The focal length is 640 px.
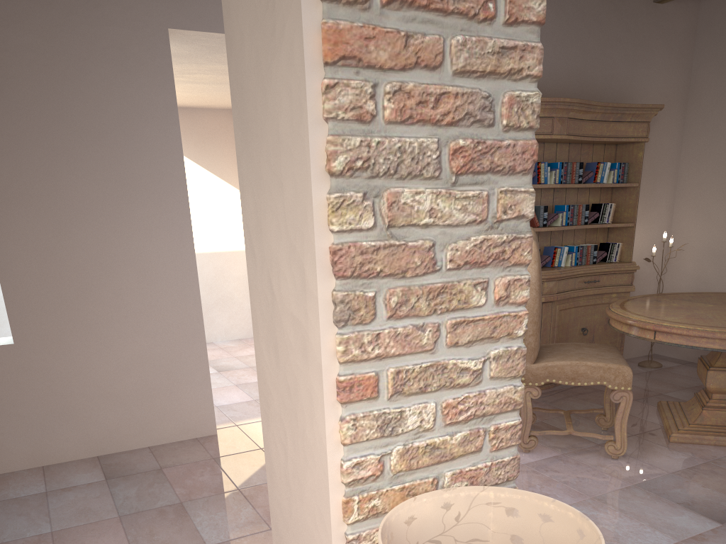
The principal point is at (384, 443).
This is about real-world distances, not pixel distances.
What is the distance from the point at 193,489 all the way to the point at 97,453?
34.0 inches

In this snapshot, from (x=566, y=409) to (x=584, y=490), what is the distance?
4.42 ft

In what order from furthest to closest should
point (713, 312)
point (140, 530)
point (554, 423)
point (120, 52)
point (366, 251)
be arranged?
point (554, 423)
point (713, 312)
point (120, 52)
point (140, 530)
point (366, 251)

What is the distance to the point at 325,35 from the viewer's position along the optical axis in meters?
0.95

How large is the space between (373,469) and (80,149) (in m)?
3.02

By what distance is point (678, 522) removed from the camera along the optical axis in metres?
2.88

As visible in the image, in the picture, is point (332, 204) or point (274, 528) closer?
point (332, 204)

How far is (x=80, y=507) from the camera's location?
3156mm

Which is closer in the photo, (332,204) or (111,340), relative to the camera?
(332,204)

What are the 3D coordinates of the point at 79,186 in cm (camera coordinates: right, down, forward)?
(-159, -134, 335)

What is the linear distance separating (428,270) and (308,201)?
245mm

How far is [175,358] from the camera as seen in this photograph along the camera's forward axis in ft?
12.6

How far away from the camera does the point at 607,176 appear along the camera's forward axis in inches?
187

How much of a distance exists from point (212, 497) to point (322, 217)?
7.89 ft

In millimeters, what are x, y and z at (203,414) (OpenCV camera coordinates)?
(-1137, -181, 4038)

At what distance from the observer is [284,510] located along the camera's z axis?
1486 mm

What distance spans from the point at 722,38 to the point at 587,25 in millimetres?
1180

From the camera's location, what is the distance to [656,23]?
4.81m

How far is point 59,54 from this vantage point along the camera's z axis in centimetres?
314

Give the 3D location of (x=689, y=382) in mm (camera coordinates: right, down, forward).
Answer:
(2370, -473, 4998)

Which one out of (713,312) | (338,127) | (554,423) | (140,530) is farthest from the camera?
(554,423)

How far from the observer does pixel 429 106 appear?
1059mm

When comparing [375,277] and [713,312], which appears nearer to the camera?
[375,277]
